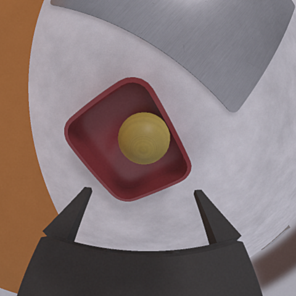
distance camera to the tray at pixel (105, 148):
0.140 m
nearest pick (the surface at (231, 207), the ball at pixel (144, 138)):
The ball at pixel (144, 138)
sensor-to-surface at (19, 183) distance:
0.341 m
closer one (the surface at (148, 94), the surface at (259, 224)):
The surface at (148, 94)
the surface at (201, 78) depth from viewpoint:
0.109 m
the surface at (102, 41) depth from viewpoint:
0.094 m
